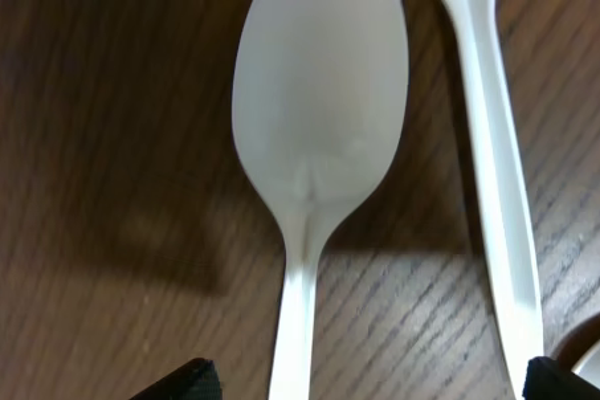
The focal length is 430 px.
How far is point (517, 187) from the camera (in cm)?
9.9
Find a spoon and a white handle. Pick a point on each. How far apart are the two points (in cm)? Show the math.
Spoon: pixel (322, 61), depth ≈ 9.2 cm
White handle: pixel (498, 174), depth ≈ 9.8 cm
Offset in the image plane ≈ 4.6 cm
Depth offset = 9.8 − 9.2 = 0.6 cm
Total distance = √(offset in the image plane² + depth offset²) = √(4.6² + 0.6²) = 4.6 cm
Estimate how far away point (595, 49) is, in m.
0.089
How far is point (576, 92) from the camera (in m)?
0.093
